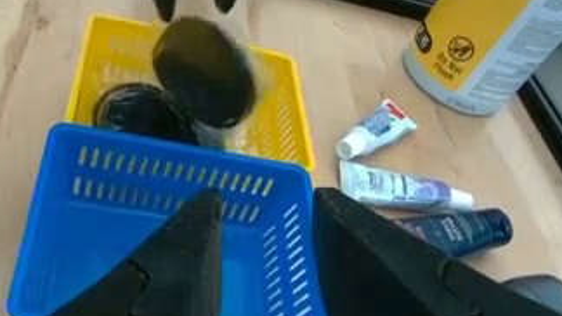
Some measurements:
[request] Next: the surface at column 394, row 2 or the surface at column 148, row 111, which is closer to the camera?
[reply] I'd say the surface at column 148, row 111.
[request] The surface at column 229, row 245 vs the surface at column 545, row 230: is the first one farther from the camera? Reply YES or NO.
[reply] NO
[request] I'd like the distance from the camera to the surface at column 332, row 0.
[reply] Estimated at 61.7 centimetres.
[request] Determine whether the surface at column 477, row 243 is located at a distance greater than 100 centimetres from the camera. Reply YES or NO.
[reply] NO
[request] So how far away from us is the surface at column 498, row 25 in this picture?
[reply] Approximately 49.3 centimetres.
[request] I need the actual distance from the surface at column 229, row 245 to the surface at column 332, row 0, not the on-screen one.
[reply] It comes to 35.8 centimetres.
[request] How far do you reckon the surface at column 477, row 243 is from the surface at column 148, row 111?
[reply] Approximately 24.9 centimetres.
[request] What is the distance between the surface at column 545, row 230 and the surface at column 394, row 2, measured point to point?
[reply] About 28.8 centimetres, straight-line.
